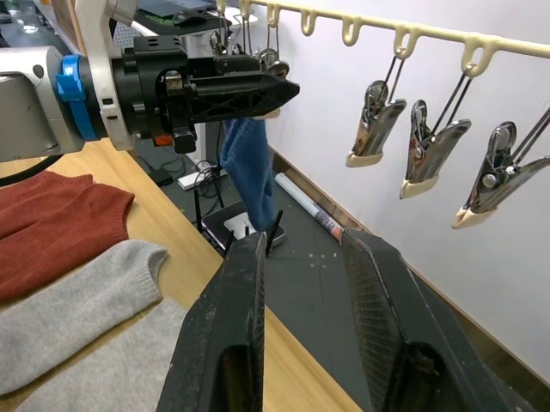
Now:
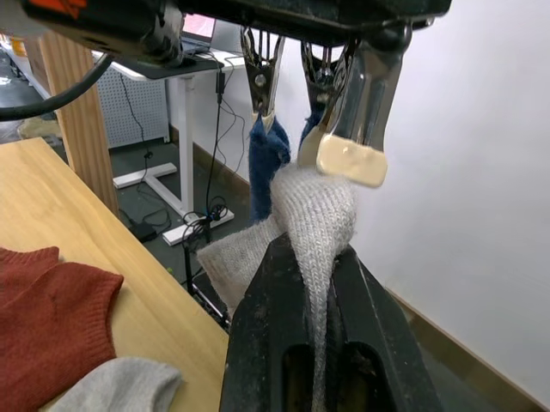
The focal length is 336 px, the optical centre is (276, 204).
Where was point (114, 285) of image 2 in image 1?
[128, 199]
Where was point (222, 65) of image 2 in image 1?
[229, 23]
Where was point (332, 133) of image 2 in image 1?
moved
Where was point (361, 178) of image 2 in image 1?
moved
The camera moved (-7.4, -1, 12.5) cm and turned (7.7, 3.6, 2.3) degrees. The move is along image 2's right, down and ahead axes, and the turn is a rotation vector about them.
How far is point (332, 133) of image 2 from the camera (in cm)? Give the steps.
Same point in image 1: it moved, so can't triangulate
Estimated depth ≈ 9.2 cm
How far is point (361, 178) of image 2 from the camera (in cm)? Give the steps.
Same point in image 1: it moved, so can't triangulate
Estimated depth ≈ 9.1 cm
